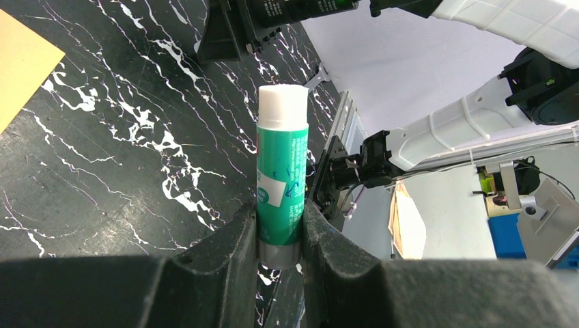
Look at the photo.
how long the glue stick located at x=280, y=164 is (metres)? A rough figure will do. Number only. 0.07
